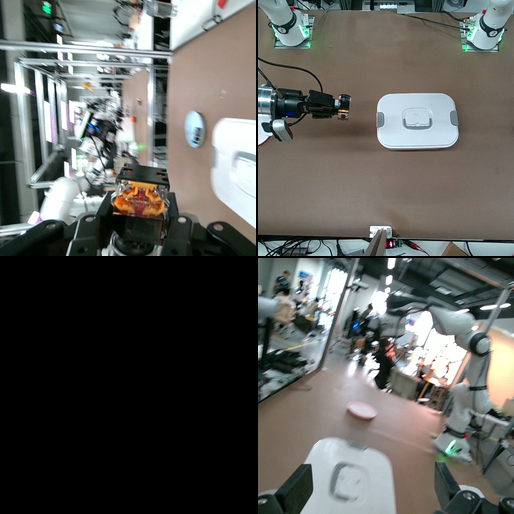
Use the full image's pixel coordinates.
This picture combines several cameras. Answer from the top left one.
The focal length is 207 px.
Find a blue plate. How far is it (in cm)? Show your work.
Pixel: (195, 129)
Edges: (195, 111), (195, 147)
Span in pixels = 147 − 111 = 36 px
True span ≈ 18.1 cm
Distance from the camera = focal length × true span ÷ span in pixels = 207 × 18.1 ÷ 36 = 104.1 cm
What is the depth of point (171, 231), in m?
0.11
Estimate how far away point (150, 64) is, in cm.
209.1
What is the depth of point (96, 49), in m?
1.30
